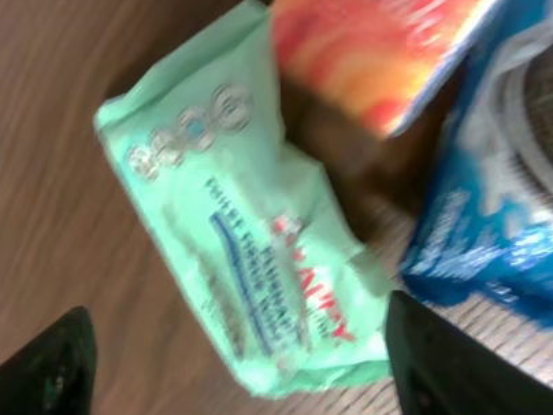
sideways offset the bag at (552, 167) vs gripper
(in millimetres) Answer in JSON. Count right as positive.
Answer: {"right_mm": 81}
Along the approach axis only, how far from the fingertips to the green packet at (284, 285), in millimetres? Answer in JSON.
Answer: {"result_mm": 45}
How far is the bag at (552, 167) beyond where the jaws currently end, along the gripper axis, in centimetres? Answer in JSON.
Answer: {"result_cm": 2.9}
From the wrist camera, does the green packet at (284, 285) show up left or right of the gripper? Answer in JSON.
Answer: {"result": "right"}
